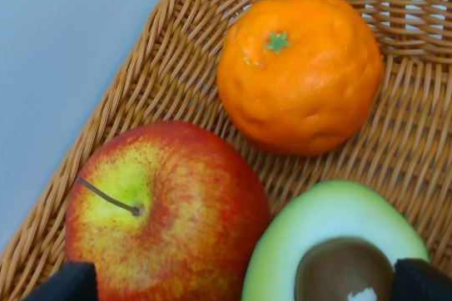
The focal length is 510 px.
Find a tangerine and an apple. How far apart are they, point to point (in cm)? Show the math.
Tangerine: pixel (302, 71), depth ~ 18.2 cm
Apple: pixel (169, 216), depth ~ 16.5 cm
Gap in the image plane ~ 6.8 cm
Depth gap = 18.2 - 16.5 = 1.7 cm
Total distance = sqrt(gap in the image plane**2 + depth gap**2) = sqrt(6.8**2 + 1.7**2) = 7.0 cm
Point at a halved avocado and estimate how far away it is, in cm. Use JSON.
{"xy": [337, 209], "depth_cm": 16.2}
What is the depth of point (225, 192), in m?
0.166
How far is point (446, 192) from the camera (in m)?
0.198
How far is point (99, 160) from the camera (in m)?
0.185
